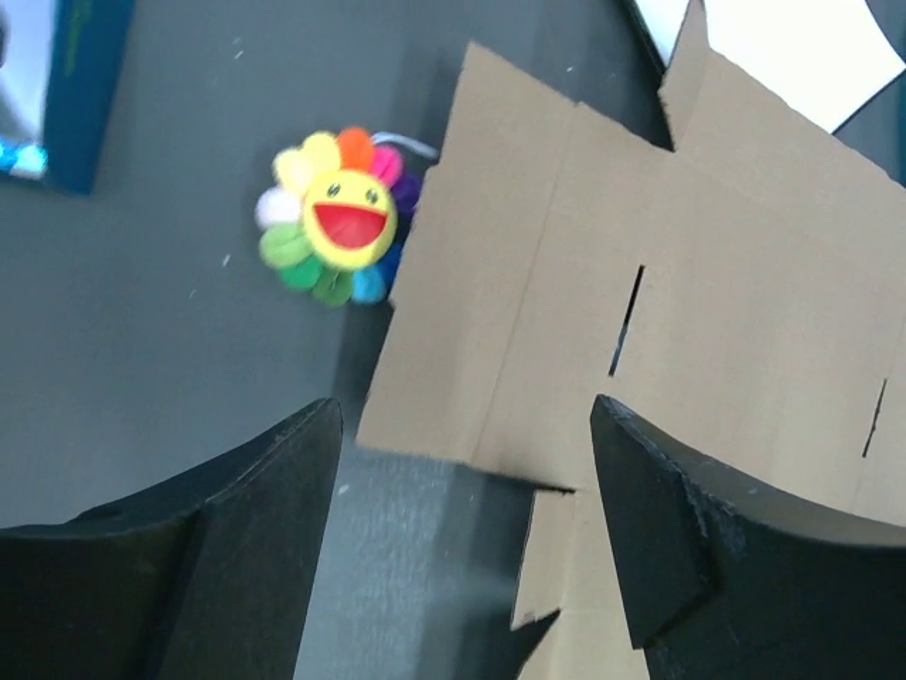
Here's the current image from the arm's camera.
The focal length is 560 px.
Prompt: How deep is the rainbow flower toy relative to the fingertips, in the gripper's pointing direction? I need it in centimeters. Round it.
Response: 10 centimetres.

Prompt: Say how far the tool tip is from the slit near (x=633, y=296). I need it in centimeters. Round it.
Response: 16 centimetres.

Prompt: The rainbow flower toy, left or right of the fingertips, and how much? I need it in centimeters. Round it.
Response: 5 centimetres to the left.

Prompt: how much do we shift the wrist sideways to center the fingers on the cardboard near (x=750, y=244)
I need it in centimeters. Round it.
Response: 16 centimetres to the right.

